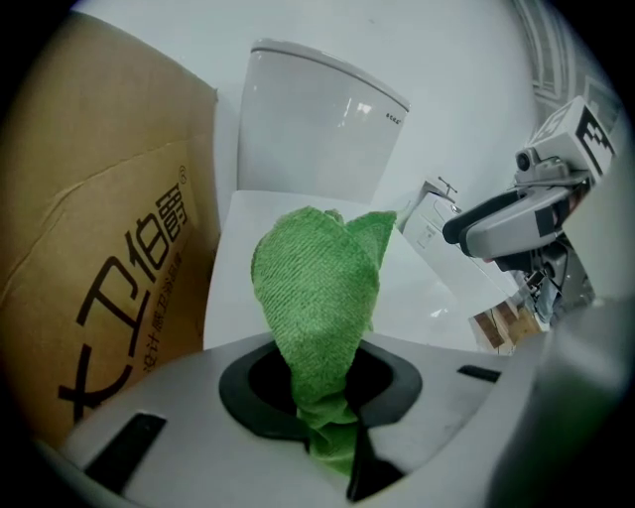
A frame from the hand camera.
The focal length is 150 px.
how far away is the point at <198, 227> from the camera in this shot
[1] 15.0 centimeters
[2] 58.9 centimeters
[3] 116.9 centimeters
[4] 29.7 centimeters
4
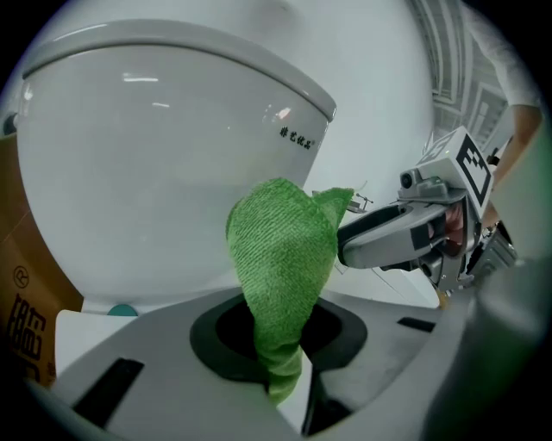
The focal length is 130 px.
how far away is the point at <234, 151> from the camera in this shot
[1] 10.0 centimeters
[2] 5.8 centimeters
1
